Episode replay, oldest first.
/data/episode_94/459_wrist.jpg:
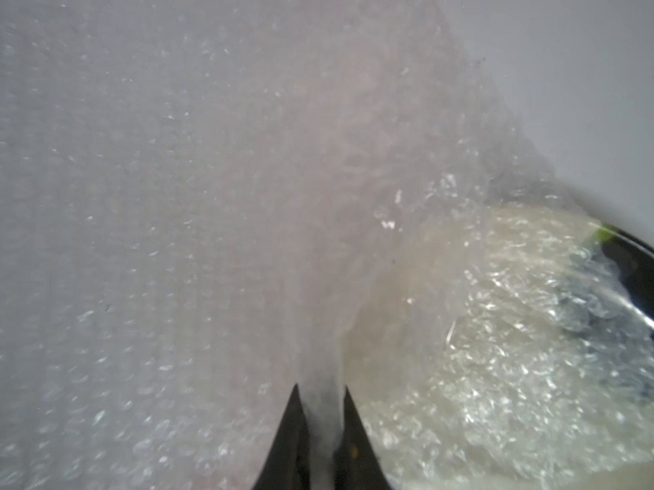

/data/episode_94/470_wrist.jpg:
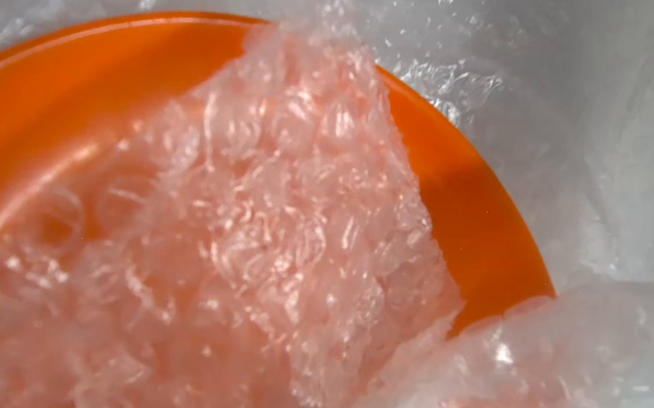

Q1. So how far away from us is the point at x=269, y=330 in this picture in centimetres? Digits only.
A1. 10.1

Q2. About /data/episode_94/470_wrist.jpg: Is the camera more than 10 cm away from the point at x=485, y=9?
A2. Yes.

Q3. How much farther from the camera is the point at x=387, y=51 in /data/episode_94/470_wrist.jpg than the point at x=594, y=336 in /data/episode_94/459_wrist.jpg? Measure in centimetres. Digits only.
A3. 4.3

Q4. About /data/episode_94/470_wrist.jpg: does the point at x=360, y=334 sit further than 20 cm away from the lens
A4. No.

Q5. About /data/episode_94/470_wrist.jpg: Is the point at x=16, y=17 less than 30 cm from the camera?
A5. Yes.

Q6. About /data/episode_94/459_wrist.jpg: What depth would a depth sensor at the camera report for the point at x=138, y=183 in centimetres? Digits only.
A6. 12.4

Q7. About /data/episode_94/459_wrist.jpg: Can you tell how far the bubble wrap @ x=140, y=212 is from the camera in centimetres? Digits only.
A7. 12.2

